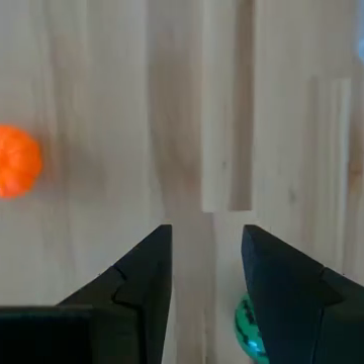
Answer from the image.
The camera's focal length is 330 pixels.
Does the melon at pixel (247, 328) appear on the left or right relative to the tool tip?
right
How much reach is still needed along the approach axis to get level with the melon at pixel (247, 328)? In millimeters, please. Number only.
108
